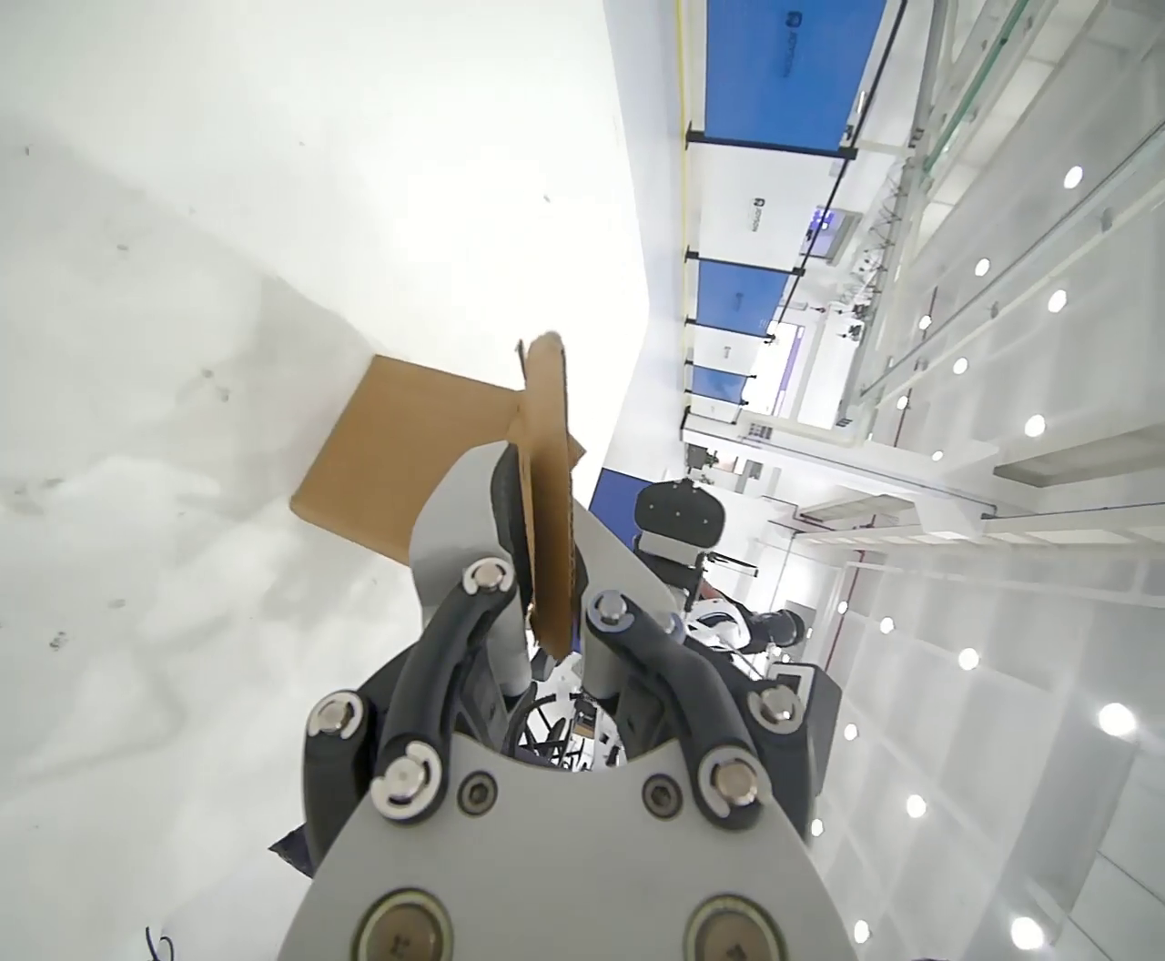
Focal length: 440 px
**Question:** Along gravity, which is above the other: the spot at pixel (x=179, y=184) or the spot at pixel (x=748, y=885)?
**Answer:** The spot at pixel (x=748, y=885)

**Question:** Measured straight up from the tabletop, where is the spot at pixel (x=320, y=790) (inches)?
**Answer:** 4.9 in

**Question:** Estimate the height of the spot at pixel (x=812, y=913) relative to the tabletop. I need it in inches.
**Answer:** 7.4 in

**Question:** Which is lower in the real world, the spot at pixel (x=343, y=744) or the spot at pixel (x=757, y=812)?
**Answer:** The spot at pixel (x=343, y=744)

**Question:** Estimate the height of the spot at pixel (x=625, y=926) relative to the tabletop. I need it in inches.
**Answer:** 6.6 in

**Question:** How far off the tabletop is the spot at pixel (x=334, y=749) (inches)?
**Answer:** 4.8 in

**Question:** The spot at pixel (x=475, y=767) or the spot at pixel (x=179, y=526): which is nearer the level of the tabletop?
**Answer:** The spot at pixel (x=179, y=526)

